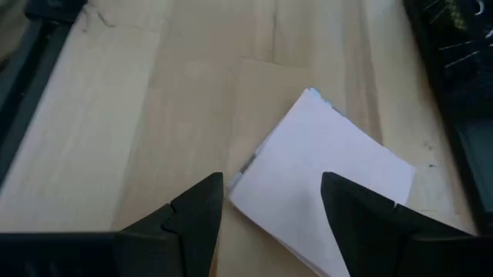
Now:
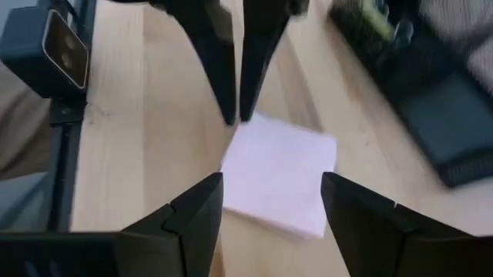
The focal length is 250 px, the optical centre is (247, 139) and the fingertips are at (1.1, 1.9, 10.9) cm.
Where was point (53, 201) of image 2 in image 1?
[2, 116]
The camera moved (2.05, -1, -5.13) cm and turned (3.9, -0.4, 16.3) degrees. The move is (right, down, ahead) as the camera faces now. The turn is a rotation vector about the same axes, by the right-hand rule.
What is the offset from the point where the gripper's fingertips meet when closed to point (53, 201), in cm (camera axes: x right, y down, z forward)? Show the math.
Match in image 1: (2, 116)
Lens distortion: small
With the camera's turn undone = (2, 116) rotated by (-3.9, 0.4, -16.3) degrees = (10, 202)
Disparity in x = 10 - 53 = -43 px
Pixels from centre = 10 - 247 = -237 px
Depth = (focal length · move right - pixels from centre · move ahead) / disparity = (250 · 2.05 - (-237) · (-5.13)) / (-43) = (512.5 - 1215.81) / (-43) = -703.31 / (-43) = 16.4 cm
Right of the camera ≈ -12.9 cm
Down from the camera ≈ 4.1 cm
Offset = (right, down, depth) - fingertips = (-12.9, 4.1, 16.4) - (1.1, 1.9, 10.9) = (-14.0, 2.2, 5.5) cm
Is that point where the fingertips would close? no
